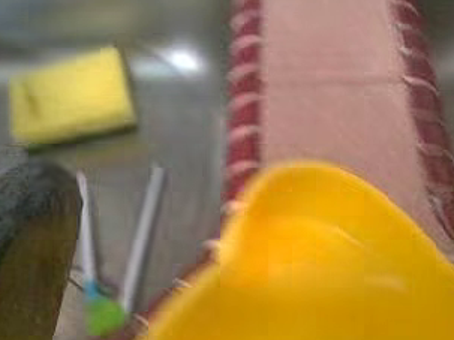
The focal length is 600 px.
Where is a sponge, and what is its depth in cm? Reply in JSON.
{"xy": [72, 99], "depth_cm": 47.4}
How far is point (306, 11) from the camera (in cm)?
30.2
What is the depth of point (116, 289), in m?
0.39
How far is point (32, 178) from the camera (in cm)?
8.9
